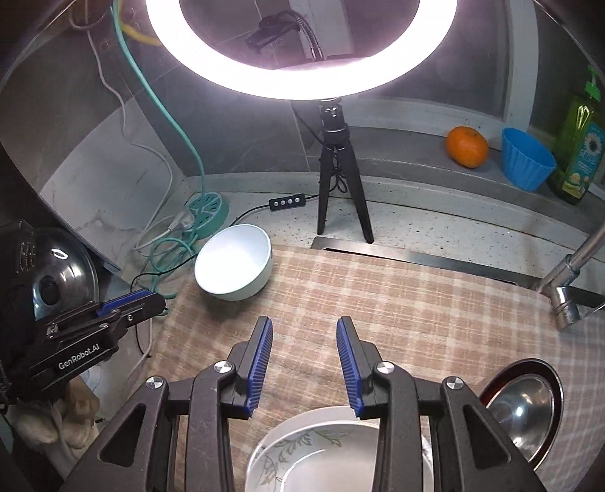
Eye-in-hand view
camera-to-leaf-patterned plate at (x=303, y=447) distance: 17.7 centimeters
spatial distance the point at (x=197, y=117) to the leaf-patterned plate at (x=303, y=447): 53.7 centimeters
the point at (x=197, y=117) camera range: 35.7 centimeters
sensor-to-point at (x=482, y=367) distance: 19.4 centimeters
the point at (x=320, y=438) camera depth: 17.8 centimeters
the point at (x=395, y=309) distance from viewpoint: 26.4 centimeters
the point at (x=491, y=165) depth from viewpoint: 27.8 centimeters
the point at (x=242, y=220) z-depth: 45.4 centimeters
